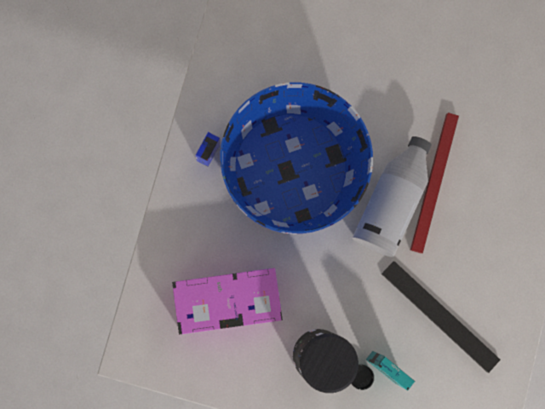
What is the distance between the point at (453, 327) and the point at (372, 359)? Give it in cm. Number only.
12.9
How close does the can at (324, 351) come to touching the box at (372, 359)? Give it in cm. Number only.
2.8
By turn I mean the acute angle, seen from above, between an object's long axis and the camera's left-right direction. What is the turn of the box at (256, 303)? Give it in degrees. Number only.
8
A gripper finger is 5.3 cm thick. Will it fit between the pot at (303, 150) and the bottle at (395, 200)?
No.
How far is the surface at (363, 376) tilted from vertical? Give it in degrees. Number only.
90
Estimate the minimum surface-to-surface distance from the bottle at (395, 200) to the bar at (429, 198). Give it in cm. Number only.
1.3
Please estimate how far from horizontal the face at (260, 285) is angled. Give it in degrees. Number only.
0
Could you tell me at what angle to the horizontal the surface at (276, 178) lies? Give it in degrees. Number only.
0
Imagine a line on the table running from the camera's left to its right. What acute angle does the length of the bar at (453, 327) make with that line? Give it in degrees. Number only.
43
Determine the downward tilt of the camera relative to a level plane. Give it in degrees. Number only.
83
